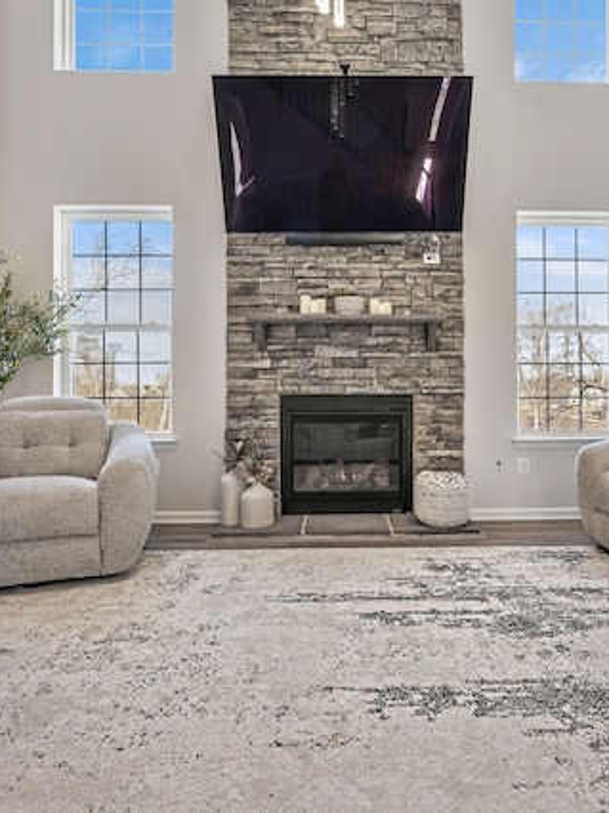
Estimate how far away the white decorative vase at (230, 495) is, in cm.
408.6
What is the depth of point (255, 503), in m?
4.00
